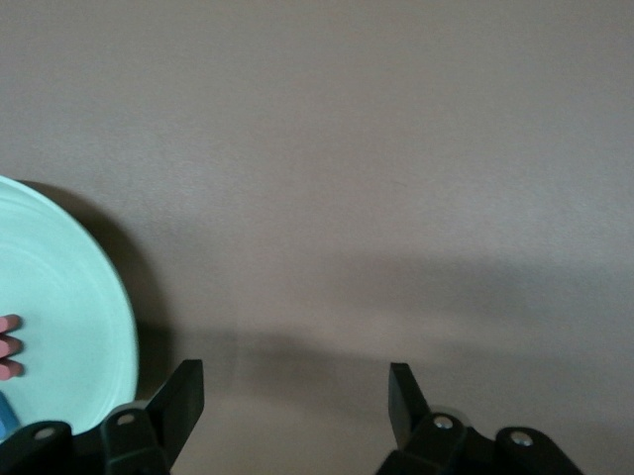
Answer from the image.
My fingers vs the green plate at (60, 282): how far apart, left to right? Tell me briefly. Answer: 5.4 inches left, roughly.
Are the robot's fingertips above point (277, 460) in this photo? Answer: Yes.
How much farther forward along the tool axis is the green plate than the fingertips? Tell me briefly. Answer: 2.2 inches forward.
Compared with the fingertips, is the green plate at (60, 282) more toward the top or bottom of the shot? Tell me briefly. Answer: The green plate at (60, 282) is nearer the top of the shot than the fingertips.
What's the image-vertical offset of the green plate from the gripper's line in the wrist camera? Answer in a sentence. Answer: Nudge it 1.3 inches up.
